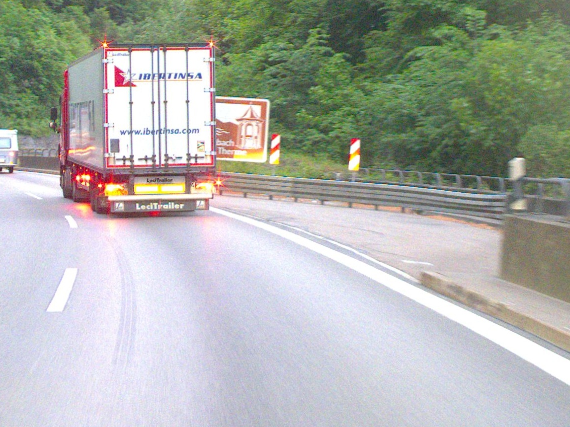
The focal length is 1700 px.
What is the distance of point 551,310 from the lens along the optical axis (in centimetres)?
1514

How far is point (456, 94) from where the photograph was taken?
59.0 metres

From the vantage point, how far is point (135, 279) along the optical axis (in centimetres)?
2061

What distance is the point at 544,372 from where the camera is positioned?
11.7 meters

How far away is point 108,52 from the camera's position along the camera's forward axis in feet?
133

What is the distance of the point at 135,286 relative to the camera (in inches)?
751

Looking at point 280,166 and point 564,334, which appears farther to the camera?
point 280,166

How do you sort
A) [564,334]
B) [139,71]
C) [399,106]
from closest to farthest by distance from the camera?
[564,334] < [139,71] < [399,106]

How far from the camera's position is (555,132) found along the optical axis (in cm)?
5355

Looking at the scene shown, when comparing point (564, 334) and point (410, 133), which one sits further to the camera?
point (410, 133)

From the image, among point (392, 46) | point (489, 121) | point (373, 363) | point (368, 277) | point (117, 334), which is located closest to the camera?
point (373, 363)

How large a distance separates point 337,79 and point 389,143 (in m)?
8.70

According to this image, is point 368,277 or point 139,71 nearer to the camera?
point 368,277

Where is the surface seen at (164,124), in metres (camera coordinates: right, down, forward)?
(-2.64, -1.94, 37.29)

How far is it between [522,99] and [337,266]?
110 feet

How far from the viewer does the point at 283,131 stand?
6510cm

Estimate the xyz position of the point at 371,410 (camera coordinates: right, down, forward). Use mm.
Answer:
(504, 1145, 10009)

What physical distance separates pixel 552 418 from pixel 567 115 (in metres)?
45.9

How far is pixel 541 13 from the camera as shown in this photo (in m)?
68.6

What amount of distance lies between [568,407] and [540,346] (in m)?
3.18

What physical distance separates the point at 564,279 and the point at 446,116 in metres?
44.5

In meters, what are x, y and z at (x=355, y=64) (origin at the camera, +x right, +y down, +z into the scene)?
(3.11, -6.54, 75.08)

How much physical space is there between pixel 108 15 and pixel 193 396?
2717 centimetres
